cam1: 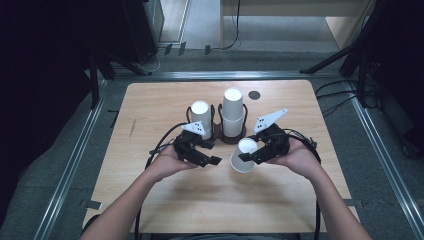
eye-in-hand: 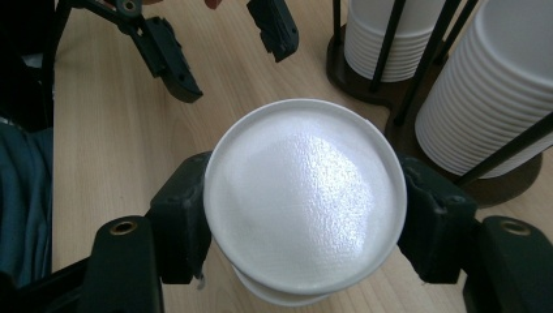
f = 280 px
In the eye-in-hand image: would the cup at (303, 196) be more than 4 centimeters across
Yep
